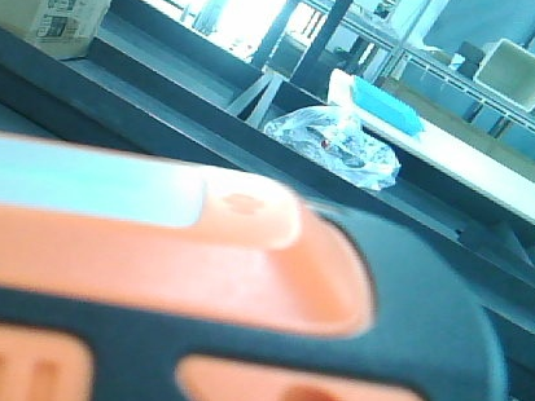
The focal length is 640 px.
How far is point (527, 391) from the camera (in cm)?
73.8
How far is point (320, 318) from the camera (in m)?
0.064
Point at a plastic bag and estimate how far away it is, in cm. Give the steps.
Pixel: (327, 133)
Edge pixels: (291, 112), (396, 173)
Size in pixels = √((396 − 291)² + (173 − 112)²) = 121 px
True size ≈ 27.1 cm
Depth = focal length × true size ÷ size in pixels = 640 × 27.1 ÷ 121 = 143.3 cm
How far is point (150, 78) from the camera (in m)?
0.961
